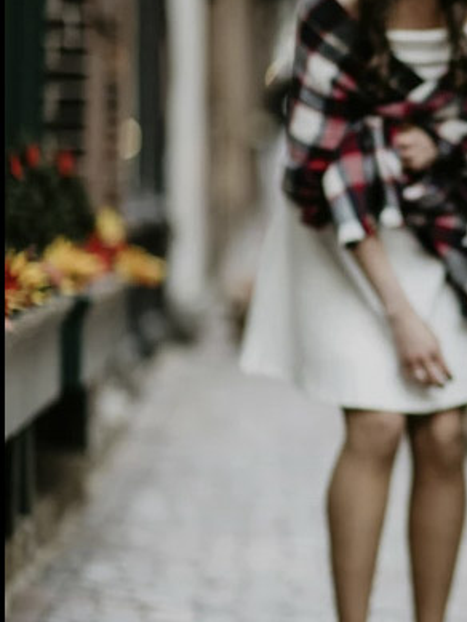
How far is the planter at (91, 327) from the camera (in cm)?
771.1
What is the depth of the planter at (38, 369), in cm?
645.7
